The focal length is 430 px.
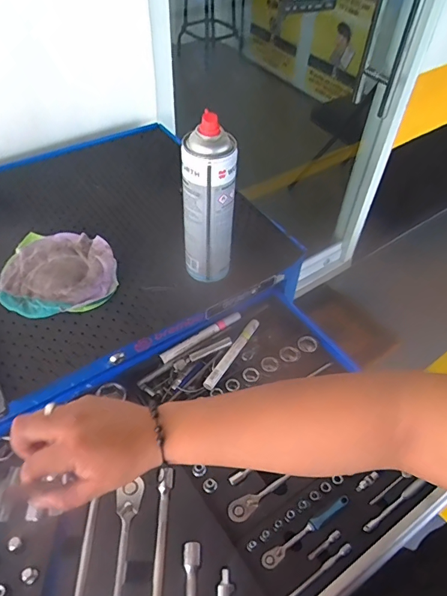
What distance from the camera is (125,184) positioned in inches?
31.31

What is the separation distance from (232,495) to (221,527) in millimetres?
42

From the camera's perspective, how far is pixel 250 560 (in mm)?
452

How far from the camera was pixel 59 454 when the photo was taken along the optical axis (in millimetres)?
352

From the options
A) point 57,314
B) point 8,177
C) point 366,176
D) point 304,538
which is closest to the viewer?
point 304,538

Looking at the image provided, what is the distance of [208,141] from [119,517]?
1.465 ft

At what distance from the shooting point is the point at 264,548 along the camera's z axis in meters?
0.460

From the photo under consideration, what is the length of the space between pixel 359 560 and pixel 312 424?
0.204 m

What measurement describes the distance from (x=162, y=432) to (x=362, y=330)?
1677mm

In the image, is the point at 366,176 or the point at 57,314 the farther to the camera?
the point at 366,176

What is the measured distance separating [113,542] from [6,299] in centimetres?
34.8

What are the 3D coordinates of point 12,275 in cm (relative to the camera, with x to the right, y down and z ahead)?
(-29.3, -2.8, 61.1)

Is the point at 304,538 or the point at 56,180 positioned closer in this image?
the point at 304,538

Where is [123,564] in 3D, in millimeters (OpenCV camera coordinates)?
(-113, 300, 449)

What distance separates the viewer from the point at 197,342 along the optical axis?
2.120 feet

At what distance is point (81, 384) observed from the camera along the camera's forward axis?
58.5 cm

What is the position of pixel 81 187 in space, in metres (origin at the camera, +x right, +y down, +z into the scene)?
(-0.245, -0.188, 0.781)

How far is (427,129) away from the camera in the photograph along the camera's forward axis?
6.381 feet

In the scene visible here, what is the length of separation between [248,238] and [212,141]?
0.793 ft

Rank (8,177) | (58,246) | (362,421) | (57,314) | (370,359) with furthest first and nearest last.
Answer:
(370,359) → (8,177) → (58,246) → (57,314) → (362,421)

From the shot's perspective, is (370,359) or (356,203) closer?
(356,203)

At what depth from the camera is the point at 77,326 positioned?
569 millimetres

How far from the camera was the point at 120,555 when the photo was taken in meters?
0.455
